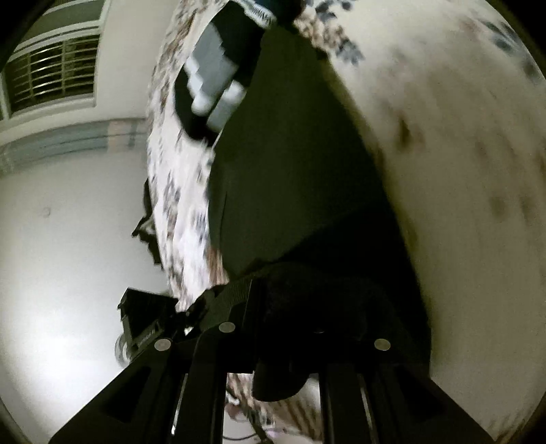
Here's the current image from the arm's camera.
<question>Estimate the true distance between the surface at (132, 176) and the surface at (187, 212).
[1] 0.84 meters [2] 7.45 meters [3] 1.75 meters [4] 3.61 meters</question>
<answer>[3] 1.75 meters</answer>
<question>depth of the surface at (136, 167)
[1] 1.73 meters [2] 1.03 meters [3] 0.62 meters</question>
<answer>[1] 1.73 meters</answer>
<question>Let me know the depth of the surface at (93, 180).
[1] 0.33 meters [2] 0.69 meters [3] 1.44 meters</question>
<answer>[3] 1.44 meters</answer>
